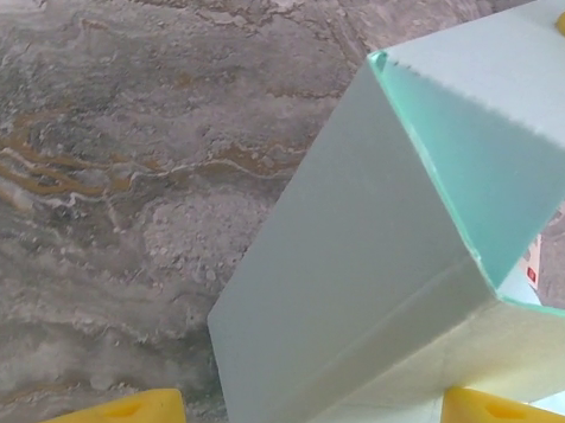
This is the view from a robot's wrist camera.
Operator: Please tell me the depth of point (205, 122) as seen from the camera.
a: 135 mm
b: 61 mm
c: 90 mm
d: 201 mm
Robot: d
Operator: Is distance camera to point (330, 76) smaller than 200 mm?
a: No
b: Yes
Robot: a
Operator: Is point (421, 307) nearer to the point the photo was taken from than point (381, 414)?
a: Yes
b: No
Robot: a
Operator: What's the depth to point (410, 113)?
a: 76 mm
b: 38 mm
c: 19 mm
d: 151 mm
Robot: a
Operator: Next, the distance between point (330, 76) and point (205, 122).
a: 101 mm
b: 33 mm
c: 58 mm
Robot: a
